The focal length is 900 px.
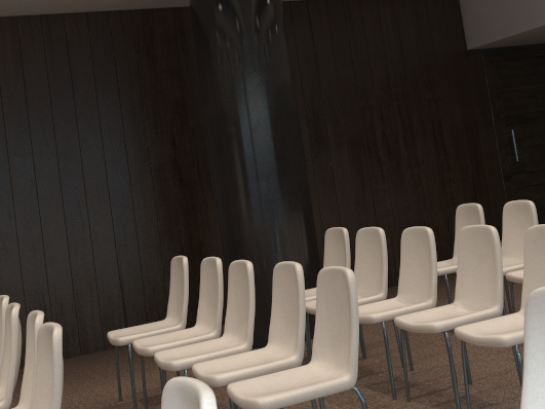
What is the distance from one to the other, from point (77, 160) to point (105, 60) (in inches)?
39.3

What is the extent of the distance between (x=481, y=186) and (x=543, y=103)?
1391 millimetres

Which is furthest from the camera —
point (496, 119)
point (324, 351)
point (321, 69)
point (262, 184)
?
point (496, 119)

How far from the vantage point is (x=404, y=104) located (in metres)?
9.85

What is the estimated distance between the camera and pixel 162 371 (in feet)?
17.5

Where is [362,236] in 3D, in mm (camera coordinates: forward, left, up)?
(6270, -626, -218)

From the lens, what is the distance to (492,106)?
10.3 meters

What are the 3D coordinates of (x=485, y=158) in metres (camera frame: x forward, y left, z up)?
(10.24, -2.45, 0.52)

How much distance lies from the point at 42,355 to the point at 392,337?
12.4 feet

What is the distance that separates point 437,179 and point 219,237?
103 inches

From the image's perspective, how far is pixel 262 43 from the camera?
7.33 m

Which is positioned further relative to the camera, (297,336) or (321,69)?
(321,69)

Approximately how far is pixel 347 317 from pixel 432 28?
6.72 meters

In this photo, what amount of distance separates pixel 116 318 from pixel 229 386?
478 centimetres

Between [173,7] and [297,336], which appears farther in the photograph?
[173,7]

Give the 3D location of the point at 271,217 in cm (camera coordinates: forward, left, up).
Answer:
(734, 1, -10)

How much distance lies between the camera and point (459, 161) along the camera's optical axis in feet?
33.1

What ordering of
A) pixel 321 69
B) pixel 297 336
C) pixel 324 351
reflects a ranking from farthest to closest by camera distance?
pixel 321 69, pixel 297 336, pixel 324 351

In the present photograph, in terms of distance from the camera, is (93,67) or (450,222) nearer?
(93,67)

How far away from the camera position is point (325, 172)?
9469 millimetres

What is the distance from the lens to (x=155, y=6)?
28.7ft

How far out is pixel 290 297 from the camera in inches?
183

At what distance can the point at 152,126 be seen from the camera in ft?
28.8
